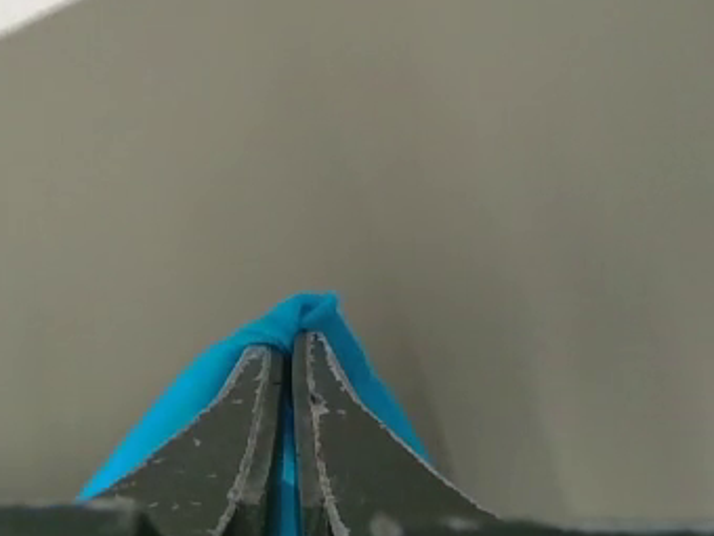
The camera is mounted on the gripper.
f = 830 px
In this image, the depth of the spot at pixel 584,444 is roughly 29.6 centimetres.
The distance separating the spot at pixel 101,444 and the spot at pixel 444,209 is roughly 17.6 centimetres.
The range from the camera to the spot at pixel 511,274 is 31.6 centimetres.
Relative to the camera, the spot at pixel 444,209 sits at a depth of 33.0 centimetres.
